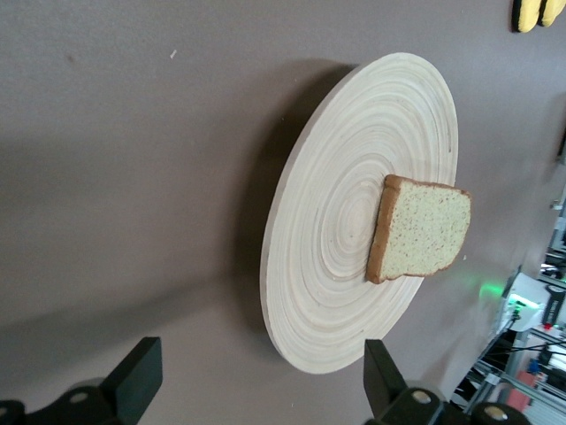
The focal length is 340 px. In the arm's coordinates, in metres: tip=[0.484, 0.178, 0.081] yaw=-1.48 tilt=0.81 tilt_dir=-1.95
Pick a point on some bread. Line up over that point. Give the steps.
Bread: at (423, 217)
Where the gripper would land: (176, 272)
Error right in the picture ≈ 0.264 m
Error up in the picture ≈ -0.032 m, after correcting for the viewing angle (in raw pixels, the point is above the landing spot)
Picture right, in the arm's axes = (cos(yaw), sin(yaw)) = (cos(-1.48), sin(-1.48)) = (0.091, -0.996)
Picture up, in the arm's axes = (-sin(yaw), cos(yaw)) = (0.996, 0.091)
Move = error right × picture right + error up × picture up = 0.264 × (0.091, -0.996) + (-0.032) × (0.996, 0.091) = (-0.008, -0.266) m
Goal = tip + move = (0.484, 0.178) + (-0.008, -0.266) = (0.476, -0.088) m
Length of the move = √((-0.008)² + (-0.266)²) = 0.266 m
Lined up to begin with (within 0.02 m)? 0.266 ≥ 0.02, so no
